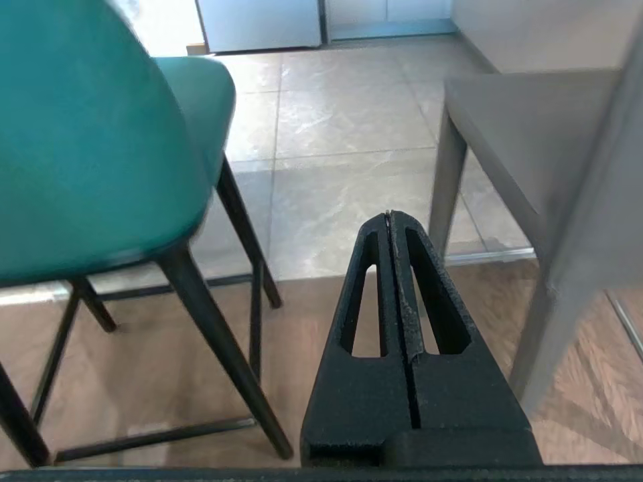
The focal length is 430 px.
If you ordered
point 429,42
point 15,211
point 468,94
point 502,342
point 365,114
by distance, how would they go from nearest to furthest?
point 15,211
point 468,94
point 502,342
point 365,114
point 429,42

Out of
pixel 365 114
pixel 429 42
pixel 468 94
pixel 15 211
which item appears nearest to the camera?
pixel 15 211

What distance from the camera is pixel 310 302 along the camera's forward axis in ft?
3.521

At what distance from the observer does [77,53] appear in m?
0.291

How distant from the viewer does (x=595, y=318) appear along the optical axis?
95.6cm

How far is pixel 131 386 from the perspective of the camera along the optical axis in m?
0.946

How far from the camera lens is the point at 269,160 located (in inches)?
61.72

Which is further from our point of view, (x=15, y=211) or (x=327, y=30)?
(x=327, y=30)

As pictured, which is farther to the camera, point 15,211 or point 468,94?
point 468,94

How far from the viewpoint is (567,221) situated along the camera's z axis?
334 mm

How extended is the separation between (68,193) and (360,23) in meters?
2.341

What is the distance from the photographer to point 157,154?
37.9 centimetres

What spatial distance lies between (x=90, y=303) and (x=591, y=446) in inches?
41.03

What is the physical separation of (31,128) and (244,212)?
0.509 m

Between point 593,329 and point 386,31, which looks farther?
point 386,31

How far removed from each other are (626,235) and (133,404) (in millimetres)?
924

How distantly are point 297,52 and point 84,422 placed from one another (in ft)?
6.612

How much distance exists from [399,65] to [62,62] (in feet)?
6.755

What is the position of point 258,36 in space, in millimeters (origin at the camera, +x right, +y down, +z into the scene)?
(-322, -1073, 2301)

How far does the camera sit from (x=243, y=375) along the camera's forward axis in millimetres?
649

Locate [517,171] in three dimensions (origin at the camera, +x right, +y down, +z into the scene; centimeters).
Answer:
(21.0, -7.5, 44.6)

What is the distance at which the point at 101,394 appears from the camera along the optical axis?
93.7cm

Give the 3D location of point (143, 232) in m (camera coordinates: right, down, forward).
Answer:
(-0.167, -0.008, 0.425)
